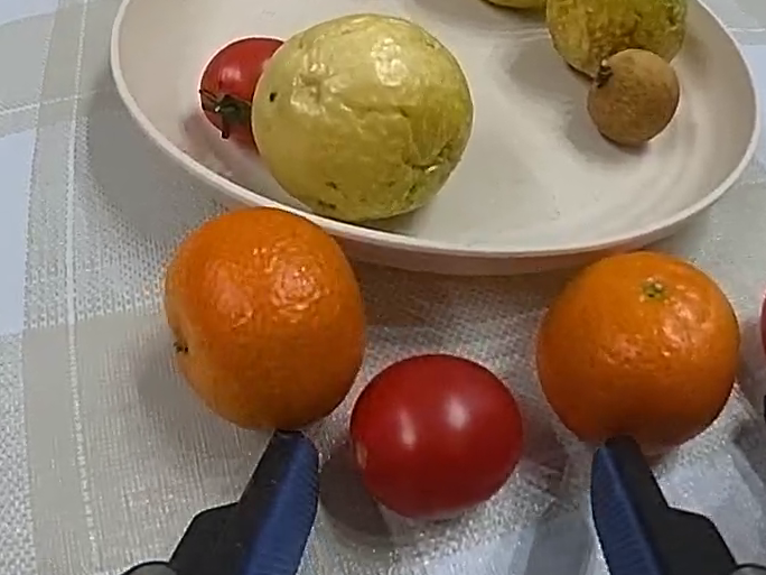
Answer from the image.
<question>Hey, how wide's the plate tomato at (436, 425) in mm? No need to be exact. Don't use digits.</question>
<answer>thirty-five millimetres</answer>
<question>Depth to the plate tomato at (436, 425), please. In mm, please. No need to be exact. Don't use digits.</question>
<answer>one hundred thirty-two millimetres</answer>
